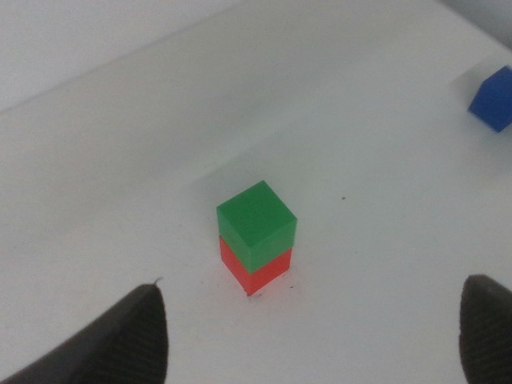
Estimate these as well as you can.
The lateral shift required before the jaws line up with the red cube at pixel (261, 270) is 3.6 cm to the left.
Counting only the direction the gripper points, the red cube at pixel (261, 270) is ahead of the jaw tips by 28.7 cm.
